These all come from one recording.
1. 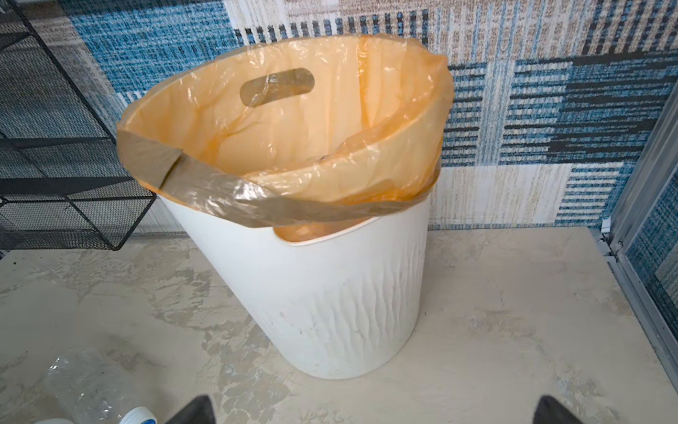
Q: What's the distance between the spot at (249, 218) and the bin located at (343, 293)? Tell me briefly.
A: About 11.5 centimeters, straight-line.
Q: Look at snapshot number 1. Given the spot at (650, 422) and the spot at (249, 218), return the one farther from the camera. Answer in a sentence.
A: The spot at (650, 422) sits farther back.
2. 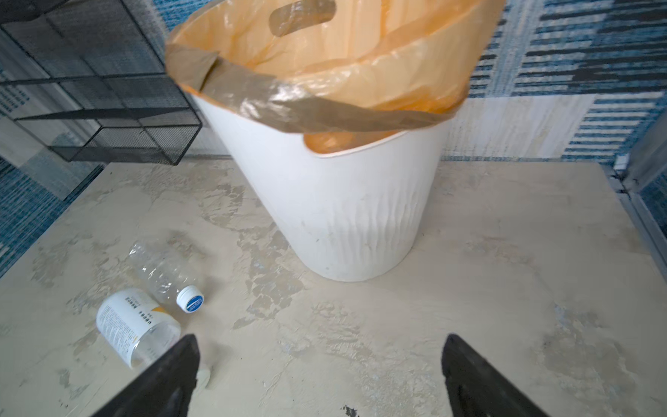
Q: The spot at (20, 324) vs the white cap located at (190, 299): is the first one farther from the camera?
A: yes
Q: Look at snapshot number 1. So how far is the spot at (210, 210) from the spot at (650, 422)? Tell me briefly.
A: Best guess: 46.4 centimeters.
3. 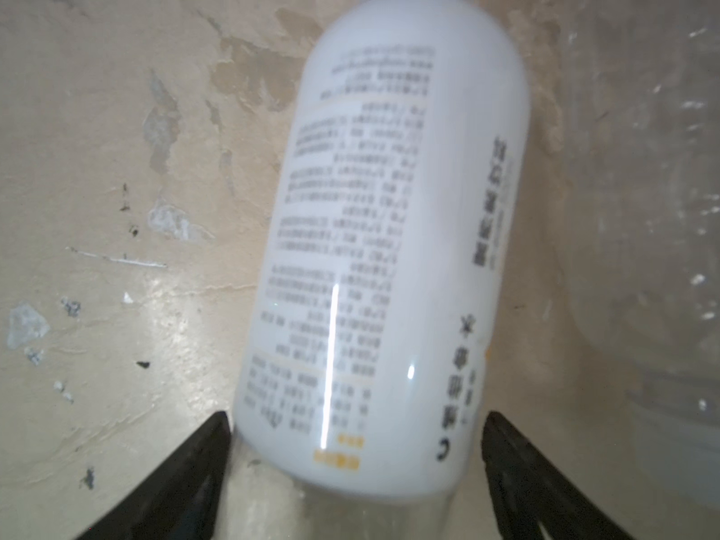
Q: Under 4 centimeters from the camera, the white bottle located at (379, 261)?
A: no
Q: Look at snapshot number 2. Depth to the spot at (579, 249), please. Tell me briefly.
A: 36.1 centimeters, roughly.
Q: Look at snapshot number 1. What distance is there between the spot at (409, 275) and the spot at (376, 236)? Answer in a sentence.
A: They're about 9.6 centimeters apart.
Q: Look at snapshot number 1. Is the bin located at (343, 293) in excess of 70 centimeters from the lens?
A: no
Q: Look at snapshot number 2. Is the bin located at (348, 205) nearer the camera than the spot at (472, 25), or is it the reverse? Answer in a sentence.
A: The spot at (472, 25) is the nearer one.
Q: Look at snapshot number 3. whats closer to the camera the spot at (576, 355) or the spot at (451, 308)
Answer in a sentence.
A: The spot at (451, 308) sits closer.
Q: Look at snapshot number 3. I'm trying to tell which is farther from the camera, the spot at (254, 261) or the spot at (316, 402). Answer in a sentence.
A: The spot at (254, 261) is deeper.
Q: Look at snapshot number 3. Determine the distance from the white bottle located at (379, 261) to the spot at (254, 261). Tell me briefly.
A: Estimated: 7.1 centimeters.
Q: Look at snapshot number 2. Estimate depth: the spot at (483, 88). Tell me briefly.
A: Somewhere near 41.0 centimeters.
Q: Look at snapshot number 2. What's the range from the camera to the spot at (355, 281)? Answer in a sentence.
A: It's 37.8 centimeters away.
